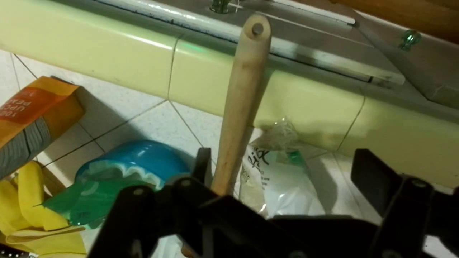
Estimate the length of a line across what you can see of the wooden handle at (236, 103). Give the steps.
Physical size: about 2.2 cm
Edge pixels: (226, 101), (252, 108)
Size in the image = sqrt((252 - 226)^2 + (108 - 101)^2) = 27 px
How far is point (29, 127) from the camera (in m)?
0.198
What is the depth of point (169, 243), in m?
0.346
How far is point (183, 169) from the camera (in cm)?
25.9
